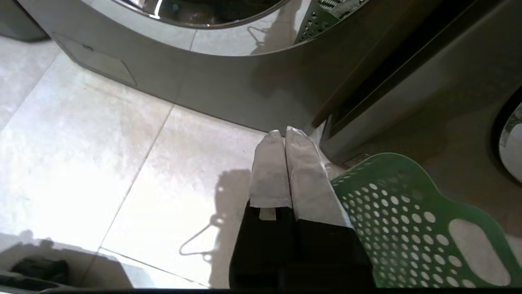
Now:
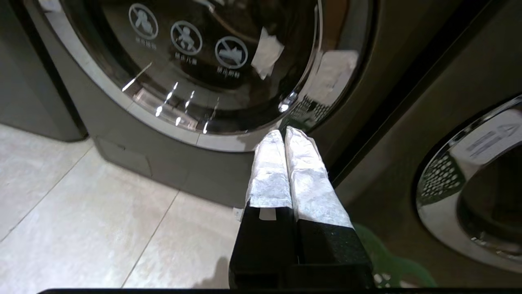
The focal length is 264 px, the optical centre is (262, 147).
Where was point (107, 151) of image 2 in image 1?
[75, 54]
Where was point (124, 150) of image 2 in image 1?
[93, 52]
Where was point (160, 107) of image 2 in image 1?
out of view
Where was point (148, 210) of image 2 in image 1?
[138, 127]
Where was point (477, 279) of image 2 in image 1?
out of view
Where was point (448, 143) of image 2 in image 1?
out of view
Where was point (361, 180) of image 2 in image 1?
[417, 95]
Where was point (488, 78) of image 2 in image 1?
out of view
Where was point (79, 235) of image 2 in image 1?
[62, 156]
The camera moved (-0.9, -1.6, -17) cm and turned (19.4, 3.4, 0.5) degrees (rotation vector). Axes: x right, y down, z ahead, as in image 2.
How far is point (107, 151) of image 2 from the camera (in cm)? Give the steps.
Match in image 1: (75, 54)
Lens distortion: small
With the camera's turn undone = (75, 54) rotated by (-19.4, -3.4, -0.5) degrees = (62, 147)
Shift in x = 62 − 107 = -45 px
Pixels from centre = 62 − 262 = -200 px
Depth = (focal length × move right − pixels from centre × move ahead) / shift = (264 × (-0.9) − (-200) × (-17)) / (-45) = (-237.6 − 3400) / (-45) = -3637.6 / (-45) = 80.8 cm
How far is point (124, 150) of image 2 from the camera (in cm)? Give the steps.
Match in image 1: (93, 52)
Lens distortion: small
With the camera's turn undone = (93, 52) rotated by (-19.4, -3.4, -0.5) degrees = (81, 145)
Shift in x = 81 − 124 = -43 px
Pixels from centre = 81 − 262 = -181 px
Depth = (focal length × move right − pixels from centre × move ahead) / shift = (264 × (-0.9) − (-181) × (-17)) / (-43) = (-237.6 − 3077) / (-43) = -3314.6 / (-43) = 77.1 cm
